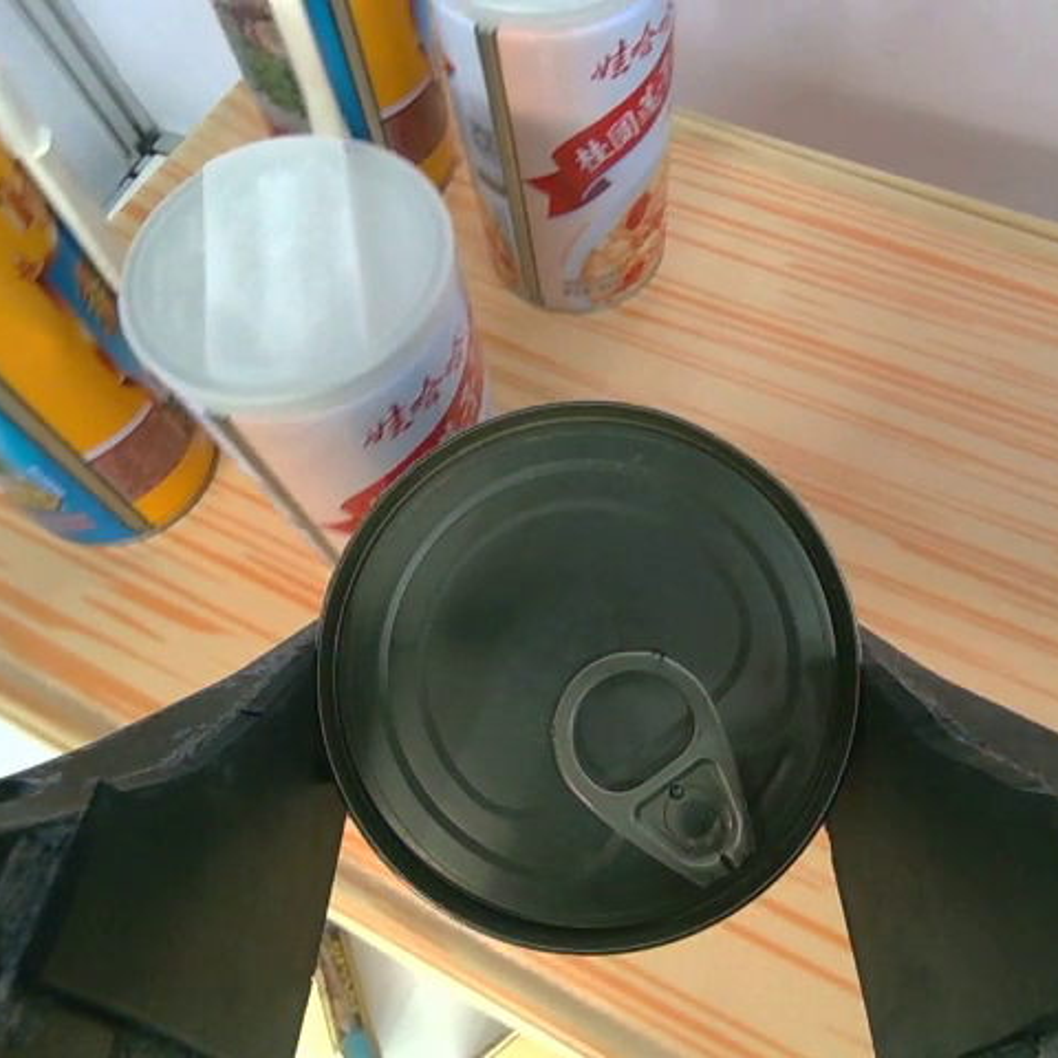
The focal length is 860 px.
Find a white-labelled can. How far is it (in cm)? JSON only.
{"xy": [329, 435], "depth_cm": 17.0}
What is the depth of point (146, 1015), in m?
0.074
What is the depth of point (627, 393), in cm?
29.2
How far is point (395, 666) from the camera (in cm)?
11.9
